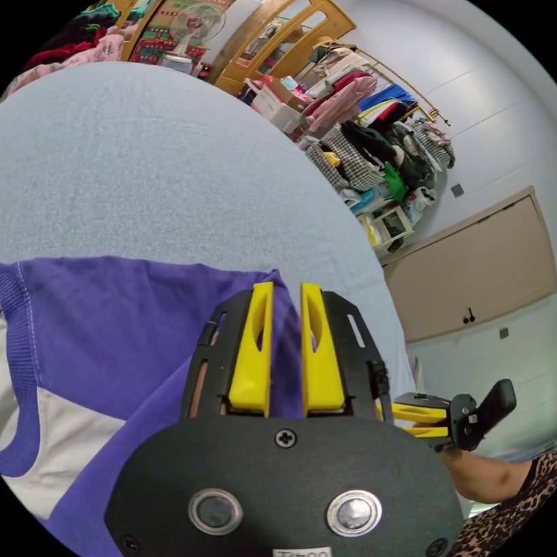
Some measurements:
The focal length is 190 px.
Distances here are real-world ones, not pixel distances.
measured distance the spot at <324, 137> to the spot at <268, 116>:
0.8 meters
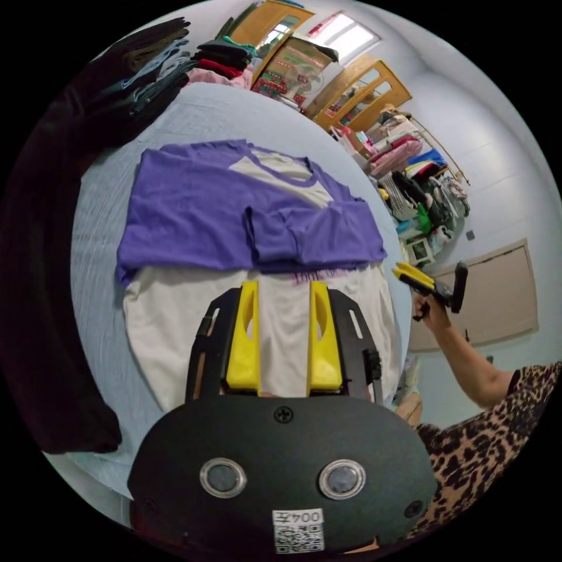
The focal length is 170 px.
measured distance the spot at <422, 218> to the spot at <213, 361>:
2.1 meters
